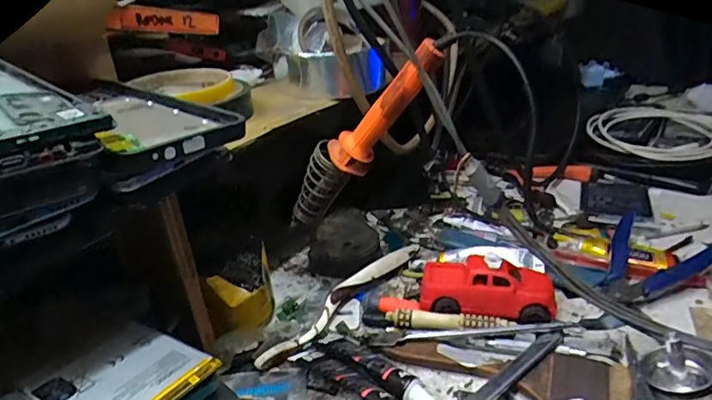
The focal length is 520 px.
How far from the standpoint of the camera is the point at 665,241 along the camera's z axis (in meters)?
0.448

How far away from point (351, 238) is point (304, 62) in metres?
0.158

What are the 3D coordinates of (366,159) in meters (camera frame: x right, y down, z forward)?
(0.008, -0.030, 0.380)

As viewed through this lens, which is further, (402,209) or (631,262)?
(402,209)

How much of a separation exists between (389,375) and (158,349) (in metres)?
0.138

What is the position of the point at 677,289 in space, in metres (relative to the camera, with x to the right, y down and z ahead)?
(0.239, 0.067, 0.385)

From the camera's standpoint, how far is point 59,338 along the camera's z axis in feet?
0.949

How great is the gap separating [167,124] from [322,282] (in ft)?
0.596

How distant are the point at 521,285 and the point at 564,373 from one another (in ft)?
0.215

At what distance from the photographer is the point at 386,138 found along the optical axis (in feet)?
1.564

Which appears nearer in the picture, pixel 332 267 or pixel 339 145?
pixel 339 145

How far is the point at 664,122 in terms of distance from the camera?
24.93 inches

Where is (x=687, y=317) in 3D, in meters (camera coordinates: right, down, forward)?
(0.237, 0.084, 0.369)

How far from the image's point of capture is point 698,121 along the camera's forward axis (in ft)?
2.105

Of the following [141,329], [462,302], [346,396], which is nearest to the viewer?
[141,329]

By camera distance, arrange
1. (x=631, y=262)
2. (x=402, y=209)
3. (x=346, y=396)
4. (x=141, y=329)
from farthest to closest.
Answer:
(x=402, y=209) > (x=631, y=262) > (x=346, y=396) > (x=141, y=329)

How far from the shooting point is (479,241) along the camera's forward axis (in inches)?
17.23

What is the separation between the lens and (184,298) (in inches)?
13.51

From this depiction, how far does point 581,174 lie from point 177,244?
43.7 cm

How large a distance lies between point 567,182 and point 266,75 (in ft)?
1.138

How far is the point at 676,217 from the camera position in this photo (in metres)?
0.477

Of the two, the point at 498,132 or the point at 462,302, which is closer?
the point at 462,302

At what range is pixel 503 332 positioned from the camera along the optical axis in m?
0.349
